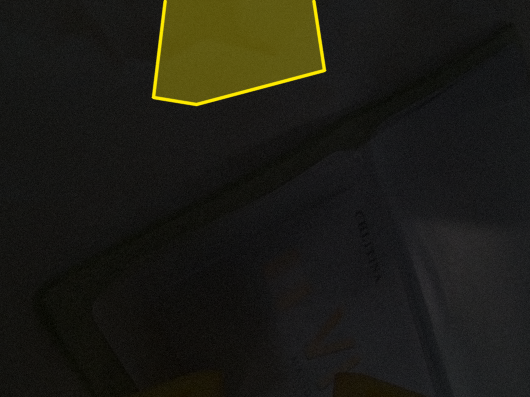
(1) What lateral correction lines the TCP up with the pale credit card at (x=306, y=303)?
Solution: 6mm to the right
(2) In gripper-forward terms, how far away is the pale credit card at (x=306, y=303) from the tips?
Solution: 19mm
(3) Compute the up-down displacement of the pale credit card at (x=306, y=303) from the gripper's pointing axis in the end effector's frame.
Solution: 9mm up
